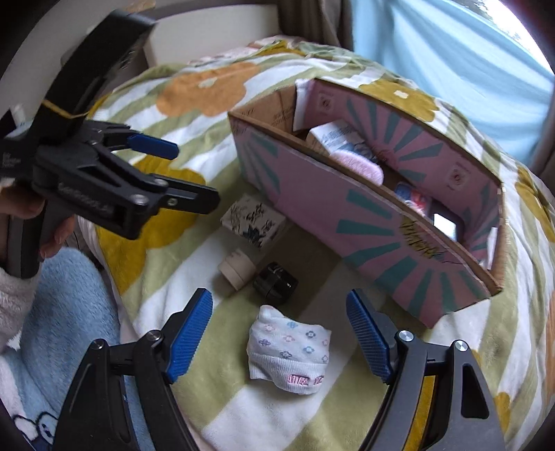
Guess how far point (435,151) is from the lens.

7.9 inches

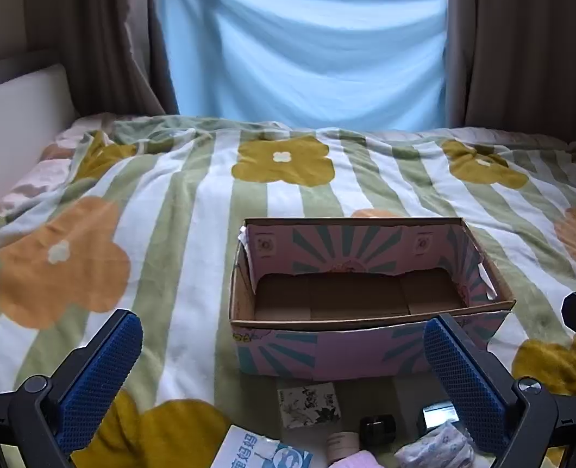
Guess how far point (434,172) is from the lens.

31.2 inches

